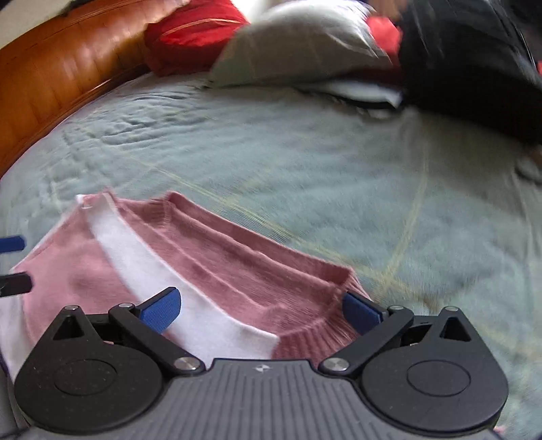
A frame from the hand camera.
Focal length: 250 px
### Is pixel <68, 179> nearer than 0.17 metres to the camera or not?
No.

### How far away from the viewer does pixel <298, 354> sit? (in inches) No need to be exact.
Somewhere near 5 inches.

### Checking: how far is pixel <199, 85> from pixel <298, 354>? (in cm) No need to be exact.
They're about 69 centimetres apart.

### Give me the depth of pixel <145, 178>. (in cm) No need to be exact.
It's 31 centimetres away.

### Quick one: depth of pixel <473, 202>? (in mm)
Its depth is about 205 millimetres.

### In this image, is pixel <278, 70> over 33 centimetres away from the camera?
Yes.

